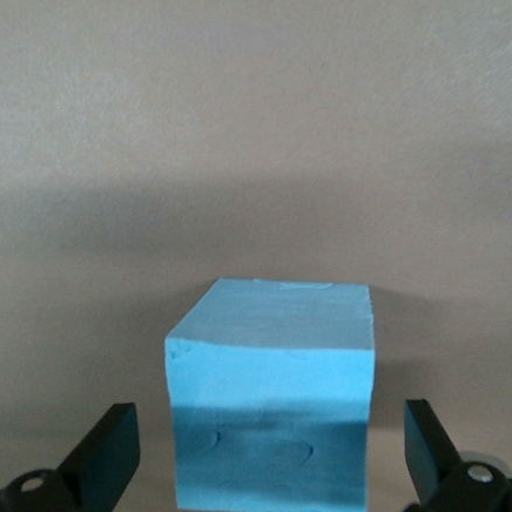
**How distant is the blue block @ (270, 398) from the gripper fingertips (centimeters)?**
4.1

